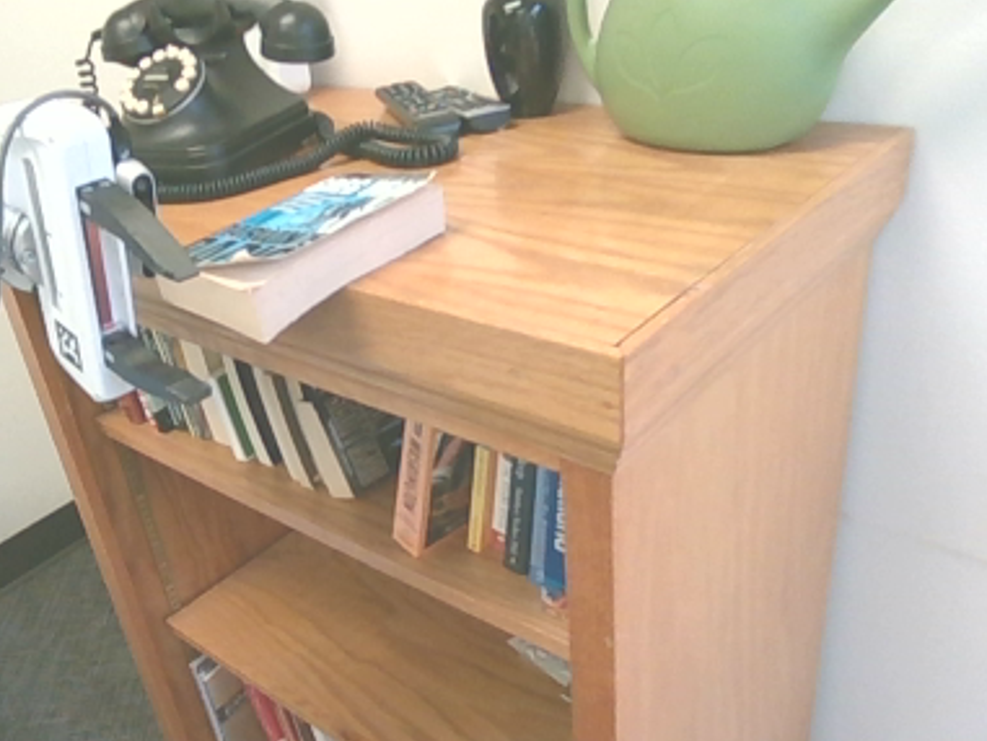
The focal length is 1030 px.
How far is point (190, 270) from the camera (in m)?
0.584
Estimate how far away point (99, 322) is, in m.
0.686
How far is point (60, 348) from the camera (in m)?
0.732
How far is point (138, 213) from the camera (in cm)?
60.8
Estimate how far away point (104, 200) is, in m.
0.612
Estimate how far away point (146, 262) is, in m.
0.587
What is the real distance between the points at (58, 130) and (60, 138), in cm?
0.5
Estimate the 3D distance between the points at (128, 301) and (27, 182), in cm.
9.7
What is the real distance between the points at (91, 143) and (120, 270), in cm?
8.9
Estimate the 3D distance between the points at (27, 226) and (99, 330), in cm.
8.1
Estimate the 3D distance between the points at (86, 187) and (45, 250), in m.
0.083
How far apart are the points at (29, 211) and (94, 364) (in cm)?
10.7
